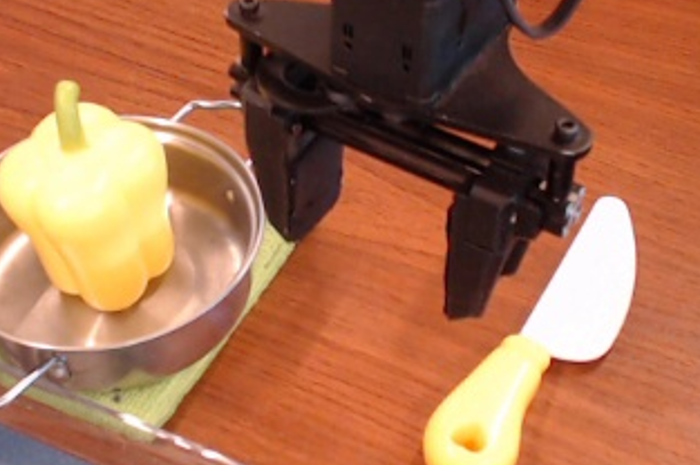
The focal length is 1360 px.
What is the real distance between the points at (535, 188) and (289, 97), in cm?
7.0
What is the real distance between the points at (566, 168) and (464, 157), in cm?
2.8
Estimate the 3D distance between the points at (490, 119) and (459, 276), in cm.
4.7
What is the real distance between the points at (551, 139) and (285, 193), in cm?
8.5
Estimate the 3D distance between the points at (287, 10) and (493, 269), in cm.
8.6
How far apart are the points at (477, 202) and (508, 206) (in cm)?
0.8
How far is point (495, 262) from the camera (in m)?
0.337
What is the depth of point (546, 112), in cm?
32.4
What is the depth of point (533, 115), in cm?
32.3
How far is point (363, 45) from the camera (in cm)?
32.3
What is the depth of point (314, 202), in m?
0.387
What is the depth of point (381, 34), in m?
0.318
